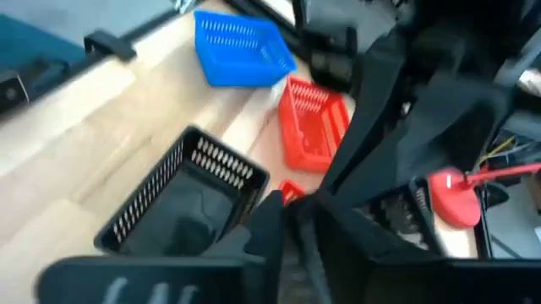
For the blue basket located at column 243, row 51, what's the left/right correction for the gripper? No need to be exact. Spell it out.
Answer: six centimetres left
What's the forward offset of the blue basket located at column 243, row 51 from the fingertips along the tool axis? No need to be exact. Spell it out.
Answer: forty-three centimetres
